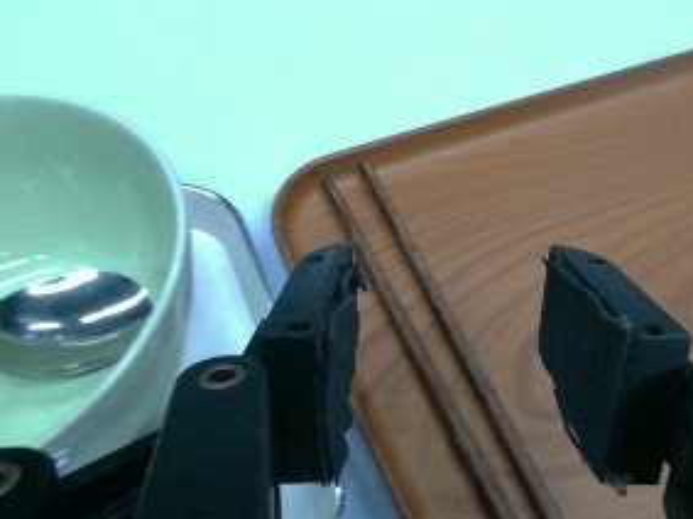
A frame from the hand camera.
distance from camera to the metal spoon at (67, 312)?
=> 6.8 in.
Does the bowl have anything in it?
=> Yes, there is something shiny and metallic in the bowl.
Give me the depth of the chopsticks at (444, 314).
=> 7.4 in.
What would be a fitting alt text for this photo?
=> Robot gripper over a tray with chopsticks, beside a bowl and spoon
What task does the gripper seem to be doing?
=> Handling or arranging tableware
